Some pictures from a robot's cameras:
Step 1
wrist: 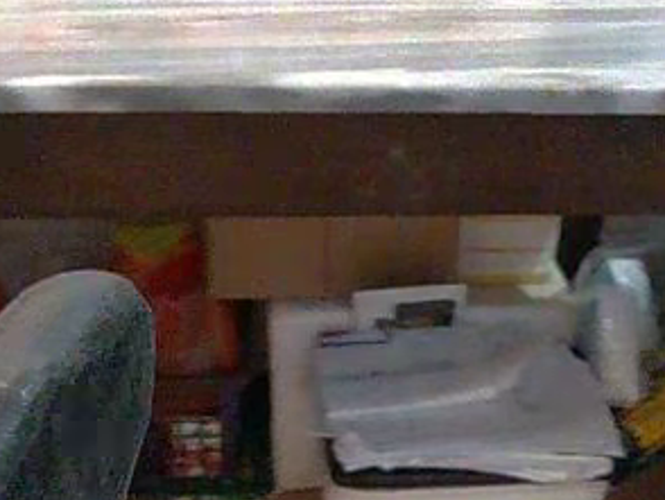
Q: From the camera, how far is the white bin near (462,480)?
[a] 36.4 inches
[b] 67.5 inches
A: a
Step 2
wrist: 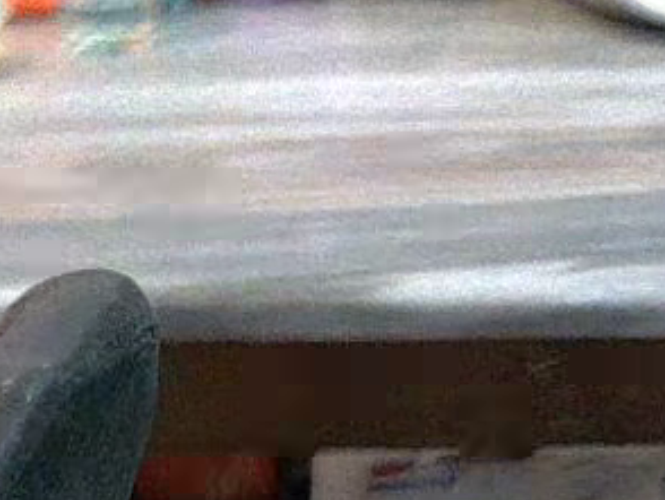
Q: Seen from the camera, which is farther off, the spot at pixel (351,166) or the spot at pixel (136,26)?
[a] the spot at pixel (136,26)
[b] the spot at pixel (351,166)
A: a
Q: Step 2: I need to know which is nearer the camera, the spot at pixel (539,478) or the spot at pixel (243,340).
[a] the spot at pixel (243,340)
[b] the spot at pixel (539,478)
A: a
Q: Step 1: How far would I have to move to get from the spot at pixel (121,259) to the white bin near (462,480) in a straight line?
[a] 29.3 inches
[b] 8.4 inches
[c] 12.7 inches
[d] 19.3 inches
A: d
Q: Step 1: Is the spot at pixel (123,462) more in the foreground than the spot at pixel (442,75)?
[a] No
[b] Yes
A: b
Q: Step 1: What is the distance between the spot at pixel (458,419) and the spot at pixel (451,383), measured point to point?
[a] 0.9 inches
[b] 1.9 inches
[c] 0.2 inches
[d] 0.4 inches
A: b
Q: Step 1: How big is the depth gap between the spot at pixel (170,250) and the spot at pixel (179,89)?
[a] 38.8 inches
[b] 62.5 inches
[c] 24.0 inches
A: c
